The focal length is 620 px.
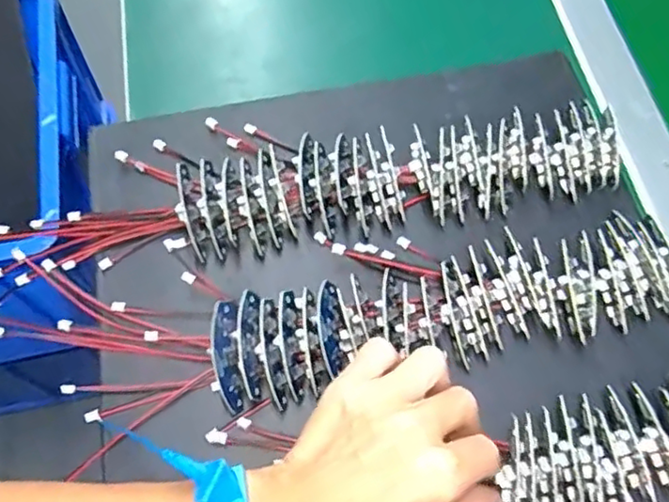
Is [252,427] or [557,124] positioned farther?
[557,124]

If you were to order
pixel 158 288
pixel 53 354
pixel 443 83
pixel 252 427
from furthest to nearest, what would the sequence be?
pixel 53 354 → pixel 443 83 → pixel 158 288 → pixel 252 427

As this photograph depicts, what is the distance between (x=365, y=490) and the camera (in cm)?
27.3

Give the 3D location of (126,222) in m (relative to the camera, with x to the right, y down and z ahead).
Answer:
(-0.139, -0.019, 0.412)

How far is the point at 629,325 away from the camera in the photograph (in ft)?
1.28

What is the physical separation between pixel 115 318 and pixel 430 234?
8.35 inches

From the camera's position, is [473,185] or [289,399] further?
[473,185]

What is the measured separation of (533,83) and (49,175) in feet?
1.70

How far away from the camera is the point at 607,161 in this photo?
1.424ft

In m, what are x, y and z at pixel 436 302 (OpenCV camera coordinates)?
(0.061, 0.031, 0.380)

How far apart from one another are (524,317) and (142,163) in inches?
10.82

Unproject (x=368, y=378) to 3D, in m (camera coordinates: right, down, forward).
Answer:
(0.017, 0.063, 0.312)

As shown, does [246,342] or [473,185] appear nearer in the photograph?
[246,342]

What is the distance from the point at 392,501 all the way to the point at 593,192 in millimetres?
263

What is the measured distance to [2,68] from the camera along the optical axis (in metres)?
0.90

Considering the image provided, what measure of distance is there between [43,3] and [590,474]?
0.78 m

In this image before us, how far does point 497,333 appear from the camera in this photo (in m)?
0.38

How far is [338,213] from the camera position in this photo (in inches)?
16.29

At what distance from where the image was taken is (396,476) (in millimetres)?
271

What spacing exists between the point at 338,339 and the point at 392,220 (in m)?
0.10

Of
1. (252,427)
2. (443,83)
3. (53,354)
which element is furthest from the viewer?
(53,354)

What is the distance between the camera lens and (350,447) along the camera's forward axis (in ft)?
0.94

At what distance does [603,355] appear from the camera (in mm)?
384
